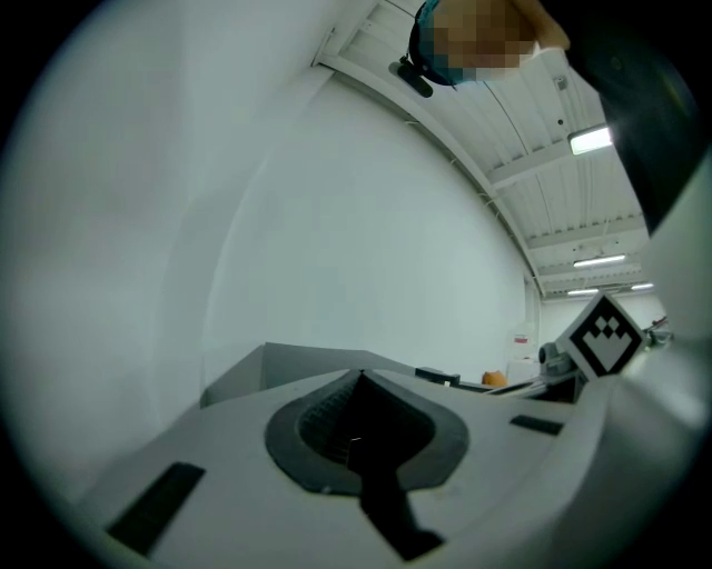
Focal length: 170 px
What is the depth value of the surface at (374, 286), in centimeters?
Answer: Its depth is about 70 centimeters.
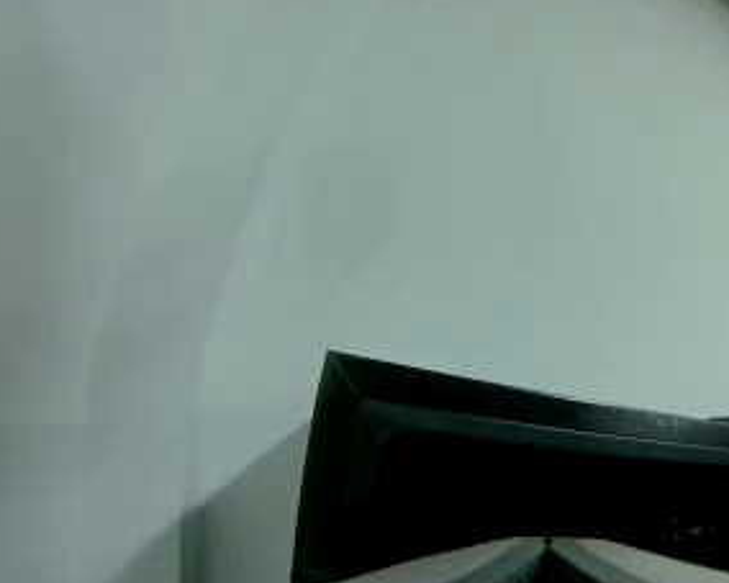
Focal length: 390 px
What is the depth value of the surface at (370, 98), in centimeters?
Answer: Its depth is about 63 centimeters.
